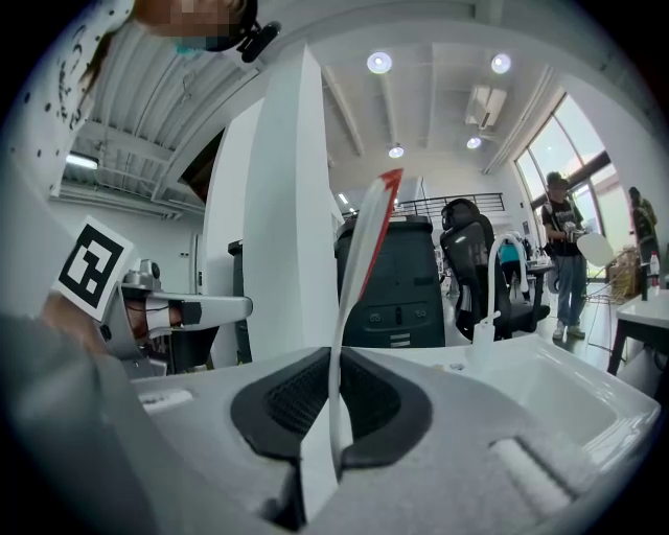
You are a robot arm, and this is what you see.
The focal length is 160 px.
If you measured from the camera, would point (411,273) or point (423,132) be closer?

point (411,273)

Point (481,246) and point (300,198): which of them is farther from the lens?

point (481,246)

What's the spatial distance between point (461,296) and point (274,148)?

~1219 millimeters

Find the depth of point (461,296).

~842 millimeters

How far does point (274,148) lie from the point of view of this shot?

~411 millimeters

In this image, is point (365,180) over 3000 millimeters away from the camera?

yes

